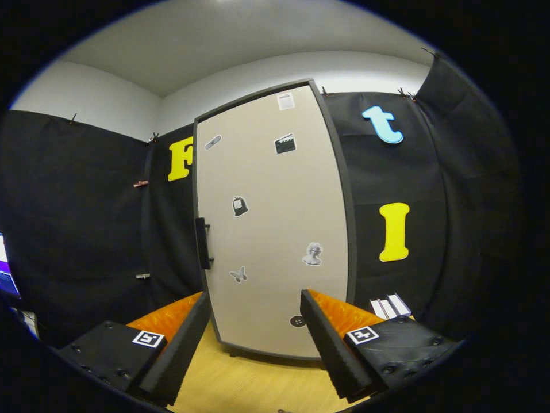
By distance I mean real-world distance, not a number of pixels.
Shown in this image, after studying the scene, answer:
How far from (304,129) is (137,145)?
1252 millimetres

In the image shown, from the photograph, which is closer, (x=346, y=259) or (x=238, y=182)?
(x=346, y=259)

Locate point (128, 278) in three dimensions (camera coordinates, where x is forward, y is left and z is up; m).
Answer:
(0.813, 0.886, -0.500)

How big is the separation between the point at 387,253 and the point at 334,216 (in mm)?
586

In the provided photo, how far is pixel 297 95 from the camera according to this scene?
1.226ft

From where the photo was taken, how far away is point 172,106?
49.54 inches

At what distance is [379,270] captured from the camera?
71.7 cm

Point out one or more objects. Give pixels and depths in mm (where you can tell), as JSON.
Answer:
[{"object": "shoe cabinet", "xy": [274, 229], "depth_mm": 383}, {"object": "dark vertical handle", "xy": [201, 243], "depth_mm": 438}, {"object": "wooden floor", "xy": [251, 379]}]

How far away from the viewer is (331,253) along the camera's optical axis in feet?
1.10

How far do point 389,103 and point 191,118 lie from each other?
1305mm

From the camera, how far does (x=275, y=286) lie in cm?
37.3

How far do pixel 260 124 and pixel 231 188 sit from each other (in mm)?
190

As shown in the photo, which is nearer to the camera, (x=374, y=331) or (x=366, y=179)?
(x=374, y=331)

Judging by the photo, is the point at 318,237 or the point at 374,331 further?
the point at 318,237

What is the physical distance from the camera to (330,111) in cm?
83.0

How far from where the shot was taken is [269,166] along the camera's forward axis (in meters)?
0.39

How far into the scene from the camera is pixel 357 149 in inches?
30.77

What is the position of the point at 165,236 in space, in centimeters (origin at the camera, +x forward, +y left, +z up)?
(99.6, 66.5, -20.4)
